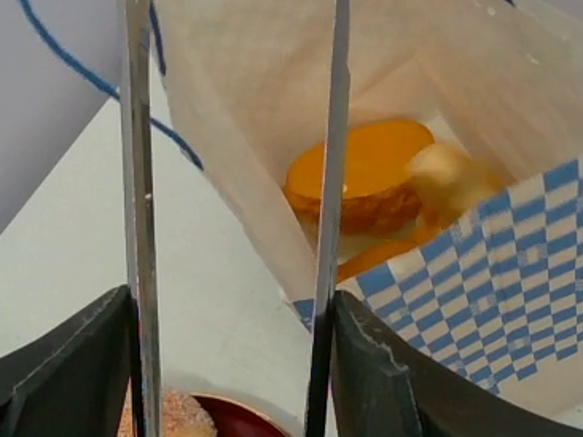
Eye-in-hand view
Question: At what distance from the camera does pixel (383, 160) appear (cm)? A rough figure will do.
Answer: 52

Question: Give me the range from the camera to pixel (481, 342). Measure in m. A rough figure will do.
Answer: 0.29

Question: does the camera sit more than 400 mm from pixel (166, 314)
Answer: Yes.

